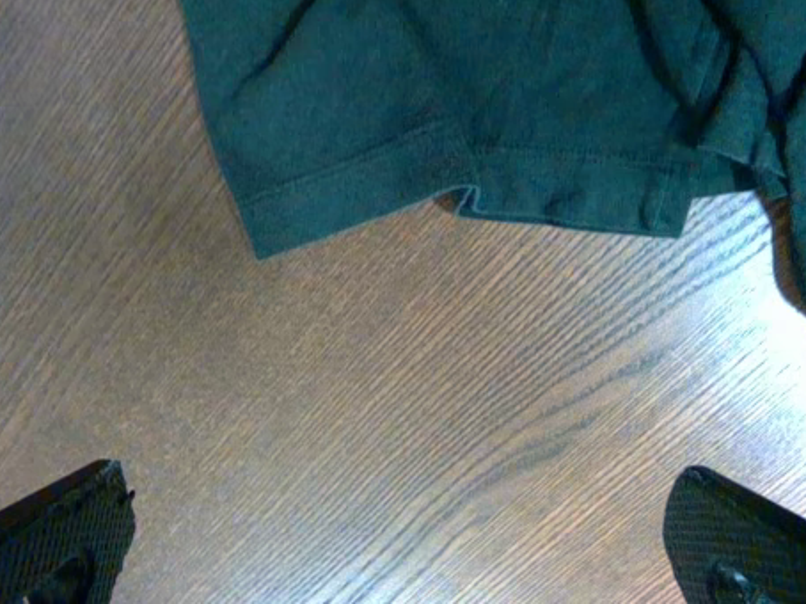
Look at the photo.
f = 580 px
Depth reading at the dark teal garment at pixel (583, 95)? It's roughly 0.196 metres from the lens.
Sighting down the gripper, is the dark teal garment within 0.03 metres of that line? No
